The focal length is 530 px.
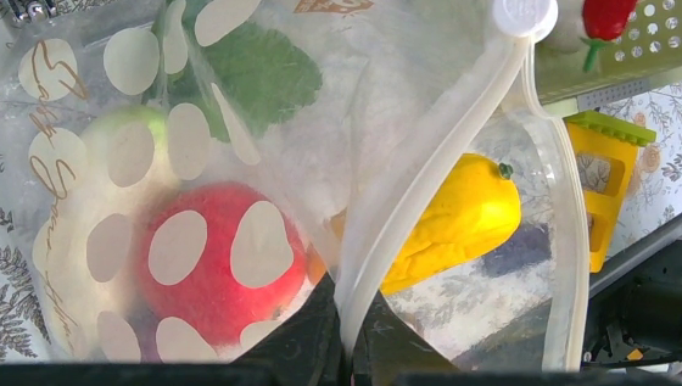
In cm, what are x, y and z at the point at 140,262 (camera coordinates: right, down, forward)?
(-9.2, 3.2, 24.3)

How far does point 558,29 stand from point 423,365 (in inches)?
15.83

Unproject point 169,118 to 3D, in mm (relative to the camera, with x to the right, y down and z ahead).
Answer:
(-78, -34, 242)

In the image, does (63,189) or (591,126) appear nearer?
(63,189)

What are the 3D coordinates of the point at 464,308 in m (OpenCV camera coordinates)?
(0.099, 0.093, 0.413)

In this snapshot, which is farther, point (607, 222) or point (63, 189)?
point (607, 222)

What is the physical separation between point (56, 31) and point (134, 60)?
0.183 feet

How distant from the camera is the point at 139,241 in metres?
0.24

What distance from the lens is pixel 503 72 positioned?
0.12 m

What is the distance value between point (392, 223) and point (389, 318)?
0.069 feet

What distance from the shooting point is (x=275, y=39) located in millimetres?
188

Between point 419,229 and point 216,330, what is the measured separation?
0.302 ft

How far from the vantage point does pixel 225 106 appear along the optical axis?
0.21 meters

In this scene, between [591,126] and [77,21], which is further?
[591,126]

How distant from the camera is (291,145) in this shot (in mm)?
175

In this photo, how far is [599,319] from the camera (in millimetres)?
465

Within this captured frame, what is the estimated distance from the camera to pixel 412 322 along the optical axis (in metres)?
0.39

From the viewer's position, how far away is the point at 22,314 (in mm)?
283

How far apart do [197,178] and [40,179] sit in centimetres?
10.2

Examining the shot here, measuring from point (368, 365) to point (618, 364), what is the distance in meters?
0.49

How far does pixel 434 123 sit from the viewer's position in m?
0.12

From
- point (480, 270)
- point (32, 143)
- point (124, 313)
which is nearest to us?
point (124, 313)

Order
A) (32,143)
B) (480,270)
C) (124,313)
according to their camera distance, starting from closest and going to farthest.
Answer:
(124,313) < (32,143) < (480,270)
